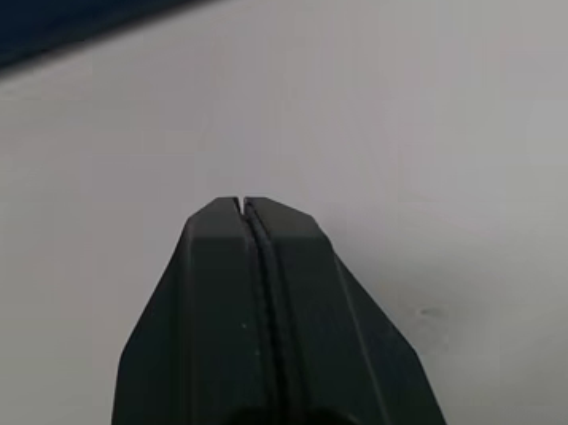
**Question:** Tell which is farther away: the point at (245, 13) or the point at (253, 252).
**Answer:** point at (245, 13)

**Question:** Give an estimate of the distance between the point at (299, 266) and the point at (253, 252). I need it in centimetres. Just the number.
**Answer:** 0.6

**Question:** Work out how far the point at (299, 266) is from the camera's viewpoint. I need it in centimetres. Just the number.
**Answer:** 7.2

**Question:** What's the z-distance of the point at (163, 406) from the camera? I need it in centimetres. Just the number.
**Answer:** 5.9

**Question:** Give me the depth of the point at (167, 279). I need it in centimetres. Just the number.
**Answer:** 7.1

